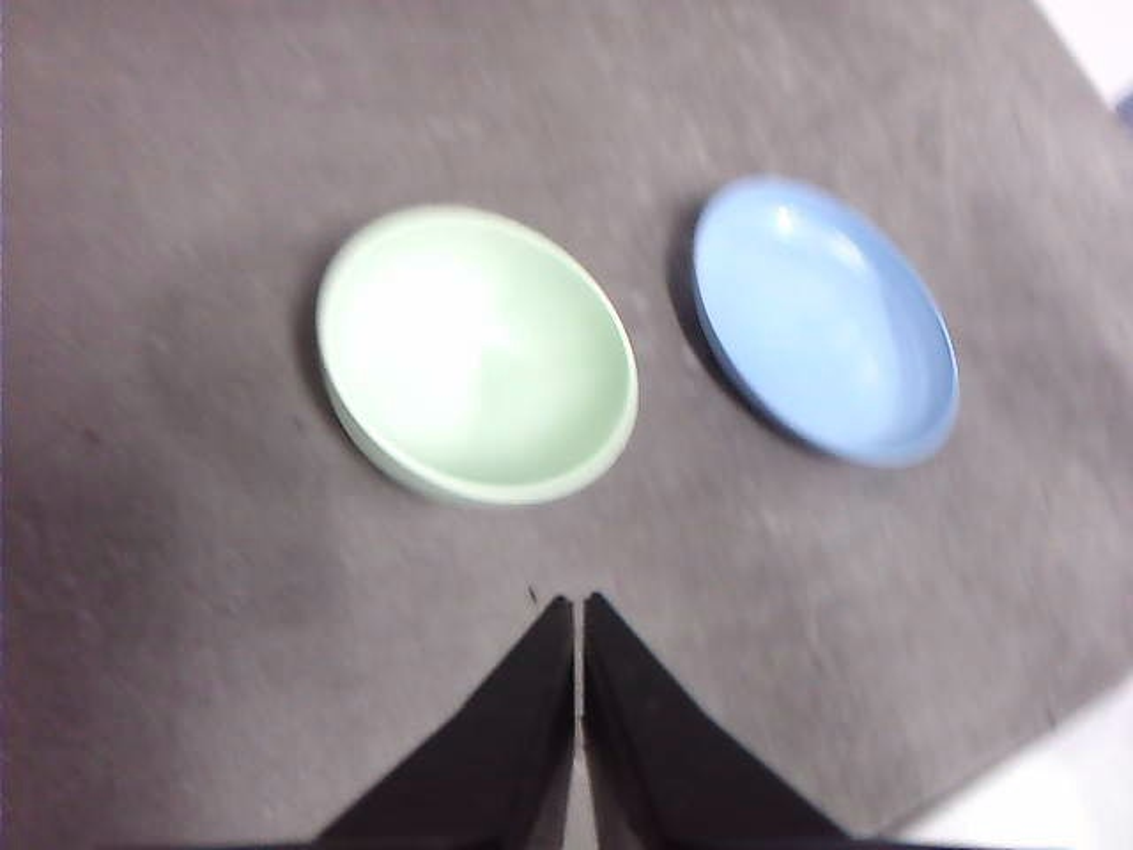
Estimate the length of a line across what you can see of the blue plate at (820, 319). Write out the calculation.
True size ≈ 20.1 cm
Edges: (706, 207), (941, 443)
Size in the image = √((941 − 706)² + (443 − 207)²) = 333 px
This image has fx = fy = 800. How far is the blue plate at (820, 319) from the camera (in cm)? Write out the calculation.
Depth = focal length × true size / size in the image = 800 × 20.1 / 333 = 48.3 cm
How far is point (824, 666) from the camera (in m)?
0.405
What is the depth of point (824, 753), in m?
0.382
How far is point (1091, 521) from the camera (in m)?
0.562
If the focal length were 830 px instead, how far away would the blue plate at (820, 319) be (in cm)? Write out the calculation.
Depth = focal length × true size / size in the image = 830 × 20.1 / 333 = 50.1 cm
